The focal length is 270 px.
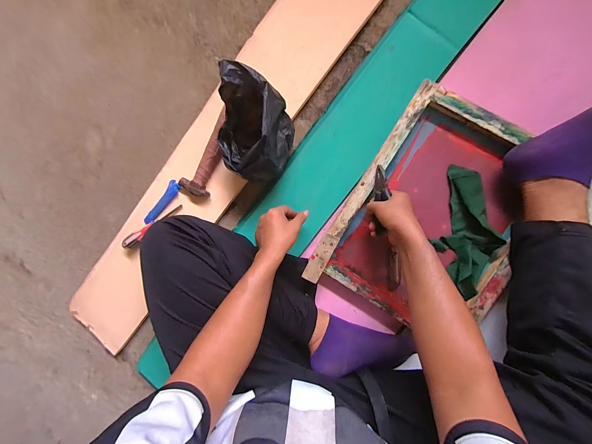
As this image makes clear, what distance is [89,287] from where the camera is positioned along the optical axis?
2.304 ft

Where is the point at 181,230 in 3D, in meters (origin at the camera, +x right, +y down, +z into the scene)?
(-0.227, 0.016, 0.531)

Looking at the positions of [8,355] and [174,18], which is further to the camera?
[8,355]

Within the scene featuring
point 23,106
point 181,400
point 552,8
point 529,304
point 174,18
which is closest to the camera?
point 181,400

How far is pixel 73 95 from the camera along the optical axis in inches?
29.34

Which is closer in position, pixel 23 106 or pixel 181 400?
pixel 181 400

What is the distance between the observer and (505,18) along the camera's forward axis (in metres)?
0.564

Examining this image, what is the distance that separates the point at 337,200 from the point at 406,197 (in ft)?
0.531

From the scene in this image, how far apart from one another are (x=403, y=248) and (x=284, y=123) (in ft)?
1.154

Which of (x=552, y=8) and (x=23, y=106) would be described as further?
(x=23, y=106)

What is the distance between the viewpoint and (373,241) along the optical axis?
0.605 m

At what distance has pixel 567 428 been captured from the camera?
1.200 feet

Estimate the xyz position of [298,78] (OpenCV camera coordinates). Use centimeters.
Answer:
(0.6, -33.2, 61.9)

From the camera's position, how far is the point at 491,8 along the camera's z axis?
56.5 centimetres

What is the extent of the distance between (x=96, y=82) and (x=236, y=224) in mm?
560

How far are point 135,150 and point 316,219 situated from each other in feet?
1.680

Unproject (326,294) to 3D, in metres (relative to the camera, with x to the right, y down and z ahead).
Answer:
(0.071, 0.169, 0.624)

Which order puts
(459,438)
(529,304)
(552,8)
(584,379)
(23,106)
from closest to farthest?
(459,438)
(584,379)
(529,304)
(552,8)
(23,106)

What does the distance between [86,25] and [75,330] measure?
837 mm

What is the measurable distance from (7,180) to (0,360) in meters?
0.517

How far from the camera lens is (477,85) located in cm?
57.9

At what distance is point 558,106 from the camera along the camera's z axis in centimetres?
54.8

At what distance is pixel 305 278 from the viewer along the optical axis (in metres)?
0.585
